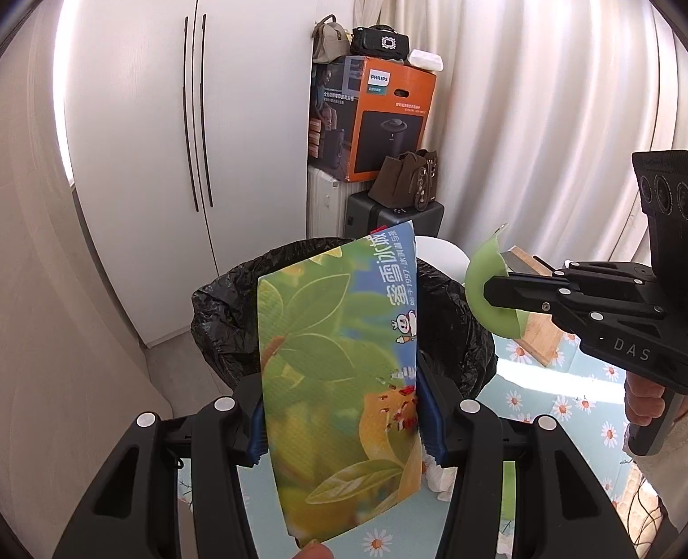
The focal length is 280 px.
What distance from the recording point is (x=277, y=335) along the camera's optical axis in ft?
0.293

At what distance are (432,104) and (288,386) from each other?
1.359 m

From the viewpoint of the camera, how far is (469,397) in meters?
0.186

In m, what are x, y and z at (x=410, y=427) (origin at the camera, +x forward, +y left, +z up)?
(0.081, -0.022, -0.049)

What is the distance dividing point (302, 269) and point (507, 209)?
1.152 metres

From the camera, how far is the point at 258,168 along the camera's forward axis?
1055 mm

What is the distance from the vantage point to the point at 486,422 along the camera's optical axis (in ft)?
0.213

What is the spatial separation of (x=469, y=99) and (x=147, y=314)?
171.2cm

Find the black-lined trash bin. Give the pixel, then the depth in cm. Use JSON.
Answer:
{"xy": [220, 318], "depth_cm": 20.6}

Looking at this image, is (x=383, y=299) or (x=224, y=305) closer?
(x=383, y=299)

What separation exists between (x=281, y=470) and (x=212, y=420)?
0.024 m

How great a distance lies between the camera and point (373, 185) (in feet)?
3.561

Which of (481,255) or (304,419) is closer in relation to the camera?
(304,419)

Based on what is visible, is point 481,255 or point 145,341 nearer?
point 481,255

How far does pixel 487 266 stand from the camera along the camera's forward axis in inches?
5.82

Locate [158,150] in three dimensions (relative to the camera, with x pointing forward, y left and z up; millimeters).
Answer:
(740, 660, 458)

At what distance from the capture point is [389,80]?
838mm

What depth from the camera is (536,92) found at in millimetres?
660
